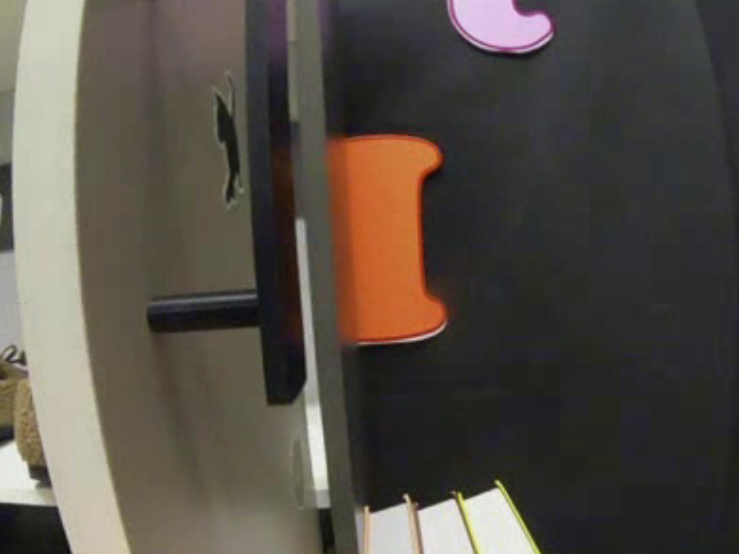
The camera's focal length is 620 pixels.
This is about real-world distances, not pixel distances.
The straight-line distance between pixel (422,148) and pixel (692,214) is 426 mm.
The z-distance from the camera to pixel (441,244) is 826 mm.
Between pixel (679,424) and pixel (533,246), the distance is 381 mm.
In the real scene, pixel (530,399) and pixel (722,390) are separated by 318 mm, point to point.
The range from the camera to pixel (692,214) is 822 mm.
